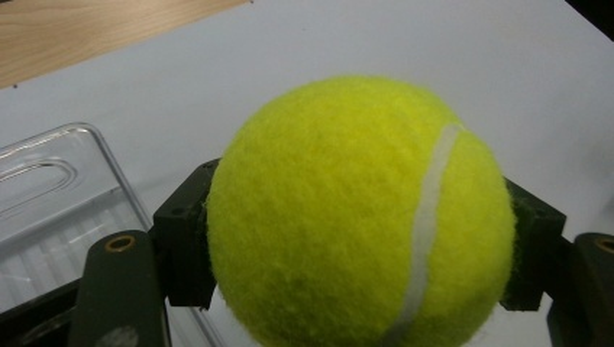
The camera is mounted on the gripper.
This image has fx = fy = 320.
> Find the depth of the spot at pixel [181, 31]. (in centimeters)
27.4 cm.
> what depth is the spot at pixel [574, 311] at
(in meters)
0.066 m.
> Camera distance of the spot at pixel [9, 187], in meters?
0.199 m.
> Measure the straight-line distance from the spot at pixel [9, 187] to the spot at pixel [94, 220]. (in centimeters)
5.6 cm.
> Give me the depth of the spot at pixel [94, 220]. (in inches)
8.1 in.
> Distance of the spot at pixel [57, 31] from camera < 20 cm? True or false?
False.
